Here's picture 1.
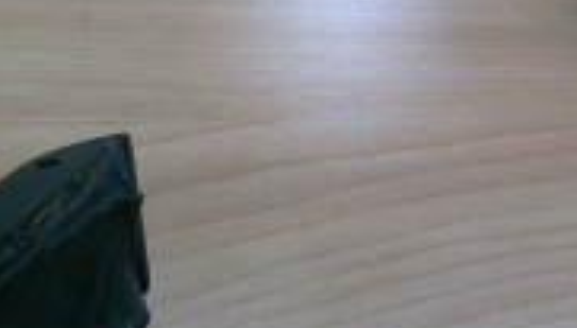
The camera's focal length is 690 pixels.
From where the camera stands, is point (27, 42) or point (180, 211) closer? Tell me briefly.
Point (180, 211) is in front.
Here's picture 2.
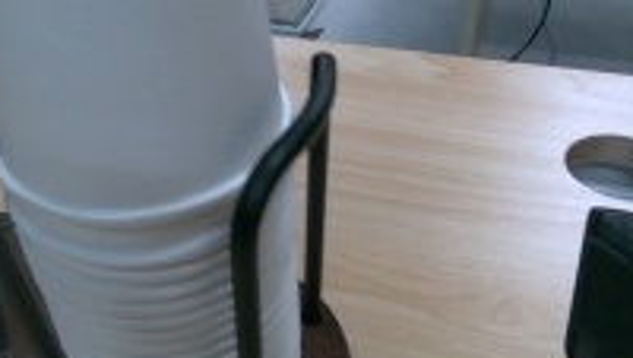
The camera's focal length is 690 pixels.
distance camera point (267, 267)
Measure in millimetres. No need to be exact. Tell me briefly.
Roughly 173 mm from the viewpoint.
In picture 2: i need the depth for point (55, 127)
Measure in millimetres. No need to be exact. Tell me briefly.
Looks like 136 mm.
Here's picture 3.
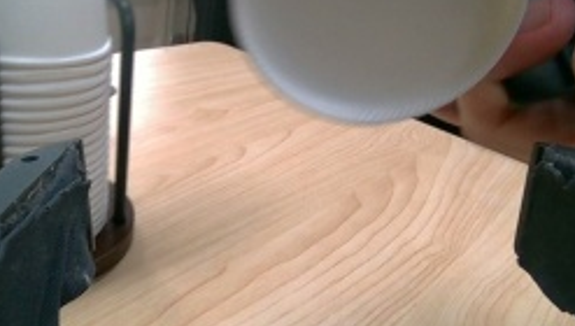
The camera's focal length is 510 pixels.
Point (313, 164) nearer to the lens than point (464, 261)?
No
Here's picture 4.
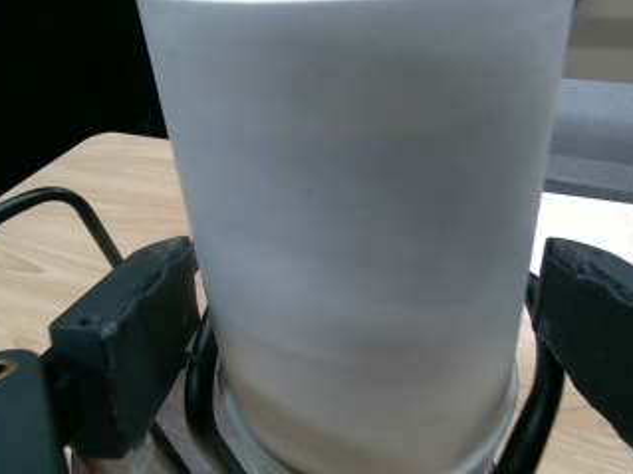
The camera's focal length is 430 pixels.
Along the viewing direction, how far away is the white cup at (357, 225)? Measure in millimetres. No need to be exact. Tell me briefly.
About 53 mm.
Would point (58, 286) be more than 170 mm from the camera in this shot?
Yes
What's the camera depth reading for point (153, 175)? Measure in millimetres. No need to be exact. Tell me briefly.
It's roughly 419 mm from the lens.
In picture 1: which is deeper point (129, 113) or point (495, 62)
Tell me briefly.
Point (495, 62) sits farther back.
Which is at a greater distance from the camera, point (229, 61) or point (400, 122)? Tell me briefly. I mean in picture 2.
Point (400, 122) is more distant.
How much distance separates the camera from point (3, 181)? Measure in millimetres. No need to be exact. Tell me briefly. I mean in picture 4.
1045 mm, roughly.
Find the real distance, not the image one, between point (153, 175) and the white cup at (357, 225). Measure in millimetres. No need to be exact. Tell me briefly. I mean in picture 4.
Around 404 mm.
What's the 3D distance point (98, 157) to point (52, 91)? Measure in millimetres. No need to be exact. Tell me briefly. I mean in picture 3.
I get 46 mm.
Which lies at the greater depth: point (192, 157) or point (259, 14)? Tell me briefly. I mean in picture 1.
Point (259, 14) is the more distant one.
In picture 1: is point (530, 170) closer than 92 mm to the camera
No
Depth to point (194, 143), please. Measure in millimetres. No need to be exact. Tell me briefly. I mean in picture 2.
141 mm or so.
